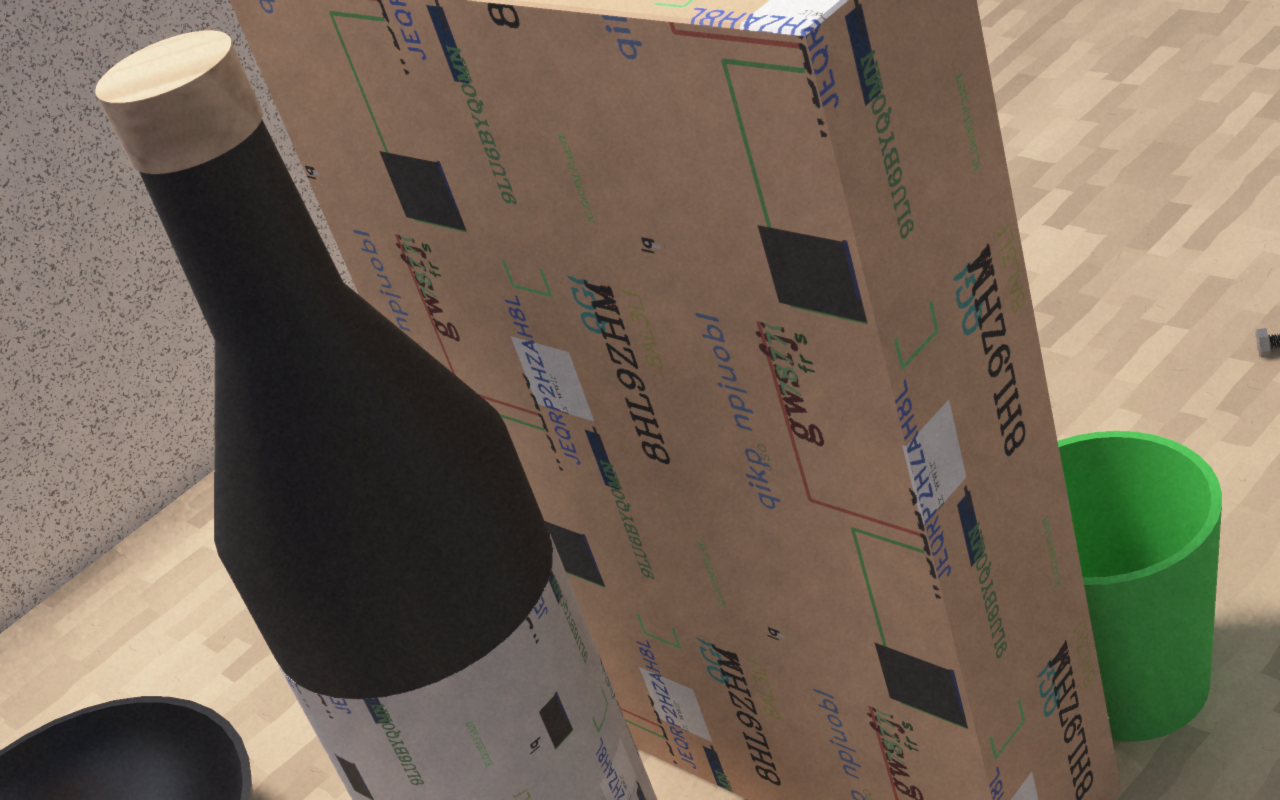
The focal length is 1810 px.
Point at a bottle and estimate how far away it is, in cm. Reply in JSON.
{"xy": [364, 484], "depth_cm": 40.8}
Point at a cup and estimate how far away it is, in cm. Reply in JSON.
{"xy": [1158, 604], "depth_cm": 50.8}
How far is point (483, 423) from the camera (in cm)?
43.3
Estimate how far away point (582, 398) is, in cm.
48.9
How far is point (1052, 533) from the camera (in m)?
0.471
